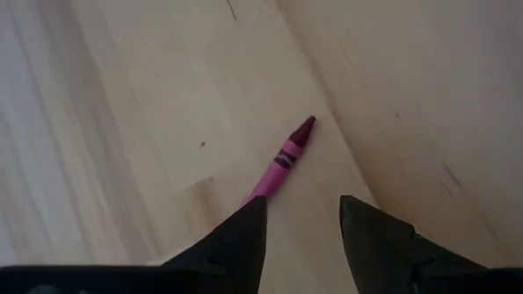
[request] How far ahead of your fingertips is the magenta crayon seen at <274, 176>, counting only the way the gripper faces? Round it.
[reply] About 1 inch, forward only.
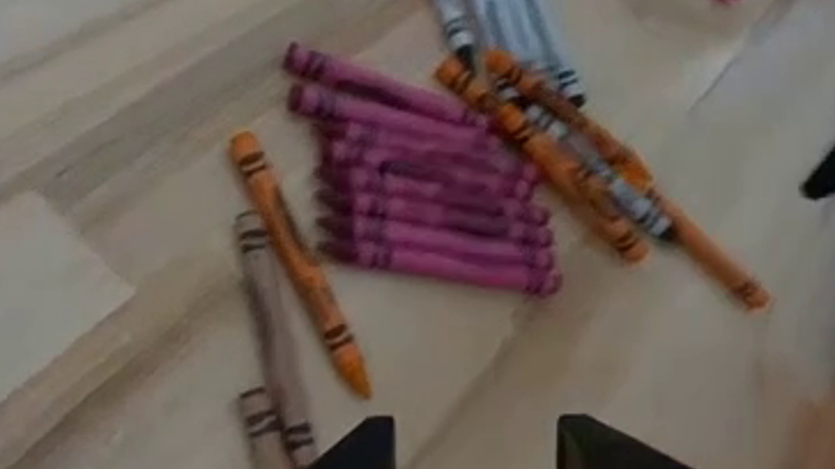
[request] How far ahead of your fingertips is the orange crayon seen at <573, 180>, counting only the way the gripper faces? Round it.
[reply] About 8 inches, forward only.
